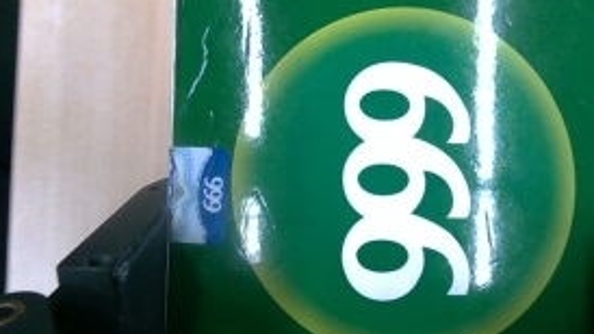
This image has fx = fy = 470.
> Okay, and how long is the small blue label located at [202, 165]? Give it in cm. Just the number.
1.6
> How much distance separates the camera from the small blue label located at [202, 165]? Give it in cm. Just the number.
7.7
